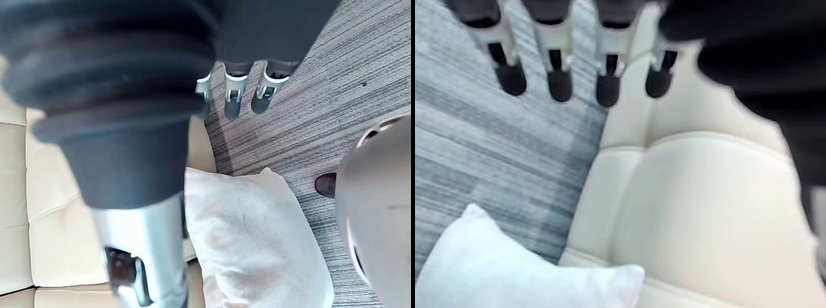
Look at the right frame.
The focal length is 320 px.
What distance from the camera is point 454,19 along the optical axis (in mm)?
541

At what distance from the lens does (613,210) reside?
46.0cm

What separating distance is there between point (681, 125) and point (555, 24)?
1.048ft

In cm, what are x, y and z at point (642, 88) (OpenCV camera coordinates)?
(3.5, -10.9, 55.2)

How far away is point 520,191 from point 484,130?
12.5 centimetres

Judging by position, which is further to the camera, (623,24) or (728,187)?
(728,187)

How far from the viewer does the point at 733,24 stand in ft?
0.22

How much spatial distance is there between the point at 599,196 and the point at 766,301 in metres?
0.28

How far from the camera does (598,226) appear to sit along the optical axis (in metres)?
0.48

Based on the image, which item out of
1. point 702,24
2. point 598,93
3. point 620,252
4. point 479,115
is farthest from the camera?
point 479,115

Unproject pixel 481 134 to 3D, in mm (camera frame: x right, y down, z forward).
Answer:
(-245, -34, 549)

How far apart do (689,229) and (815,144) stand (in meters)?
0.26

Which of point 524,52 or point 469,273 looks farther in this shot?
point 524,52

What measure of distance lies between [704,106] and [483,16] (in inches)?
13.14

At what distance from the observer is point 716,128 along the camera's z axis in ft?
1.24

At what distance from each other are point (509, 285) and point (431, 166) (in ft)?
0.98

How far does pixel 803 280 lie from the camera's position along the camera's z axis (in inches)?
14.42

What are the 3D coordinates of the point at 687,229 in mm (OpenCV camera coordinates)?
(70, 81, 340)

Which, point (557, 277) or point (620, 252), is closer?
point (557, 277)

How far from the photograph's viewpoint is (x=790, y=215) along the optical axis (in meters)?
0.36

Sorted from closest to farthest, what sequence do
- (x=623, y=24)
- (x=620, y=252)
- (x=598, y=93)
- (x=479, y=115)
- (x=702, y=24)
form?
(x=702, y=24), (x=623, y=24), (x=598, y=93), (x=620, y=252), (x=479, y=115)

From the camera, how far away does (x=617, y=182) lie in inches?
19.23

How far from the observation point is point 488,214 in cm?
54.1
